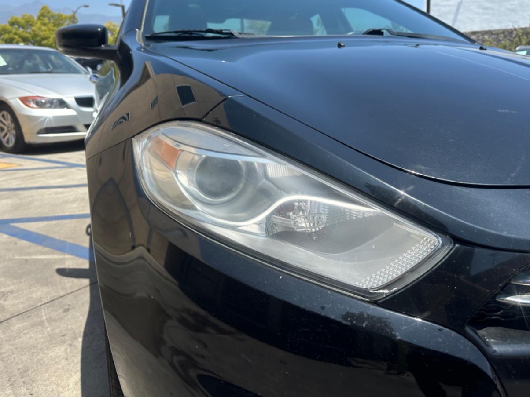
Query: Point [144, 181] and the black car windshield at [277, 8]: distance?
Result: 0.99 m
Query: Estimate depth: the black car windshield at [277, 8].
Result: 2.21 m
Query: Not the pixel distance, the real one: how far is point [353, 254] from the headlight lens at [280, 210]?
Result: 0.17 m
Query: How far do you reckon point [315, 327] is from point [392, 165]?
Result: 0.35 m
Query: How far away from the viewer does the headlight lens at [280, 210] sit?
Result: 1.34 m
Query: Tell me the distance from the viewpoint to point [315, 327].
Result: 1.26 m
